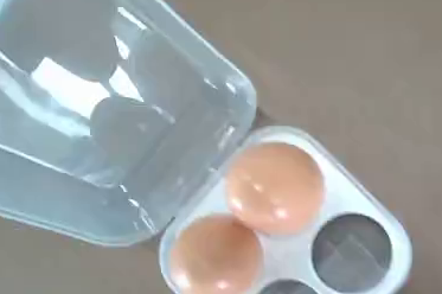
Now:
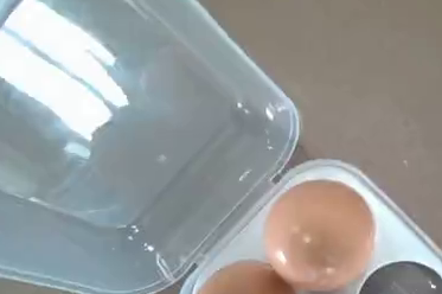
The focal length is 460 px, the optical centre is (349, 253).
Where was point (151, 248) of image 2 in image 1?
[136, 204]
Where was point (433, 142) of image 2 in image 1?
[378, 113]
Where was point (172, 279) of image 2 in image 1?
[154, 229]
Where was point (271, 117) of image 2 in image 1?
[234, 91]
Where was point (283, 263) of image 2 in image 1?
[246, 212]
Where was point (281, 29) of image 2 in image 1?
[246, 15]
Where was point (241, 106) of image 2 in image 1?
[209, 82]
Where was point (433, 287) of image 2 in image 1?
[377, 235]
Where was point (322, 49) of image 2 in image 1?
[282, 32]
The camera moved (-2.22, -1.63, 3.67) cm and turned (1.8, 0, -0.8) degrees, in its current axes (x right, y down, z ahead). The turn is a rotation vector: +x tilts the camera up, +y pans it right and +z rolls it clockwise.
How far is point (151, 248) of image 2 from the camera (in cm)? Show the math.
In image 1: (136, 204)
Lens distortion: small
Corrected for the turn = (136, 204) rotated by (-1.8, 0, 0.8) degrees = (137, 216)
Shift in y = 216 - 248 = -32 px
Pixels from centre = 216 - 253 = -37 px
Depth = (focal length · move down - pixels from centre · move ahead) / shift = (460 · (-1.63) - (-37) · 3.67) / (-32) = (-749.8 - (-135.79)) / (-32) = -614.01 / (-32) = 19.2 cm
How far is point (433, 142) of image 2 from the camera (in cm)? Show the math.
In image 1: (378, 113)
Lens distortion: small
Corrected for the turn = (378, 113) rotated by (-1.8, 0, 0.8) degrees = (380, 129)
Shift in x = 380 - 433 = -53 px
Pixels from centre = 380 - 349 = 31 px
Depth = (focal length · move right - pixels from centre · move ahead) / shift = (460 · (-2.22) - 31 · 3.67) / (-53) = (-1021.2 - 113.77) / (-53) = -1134.97 / (-53) = 21.4 cm
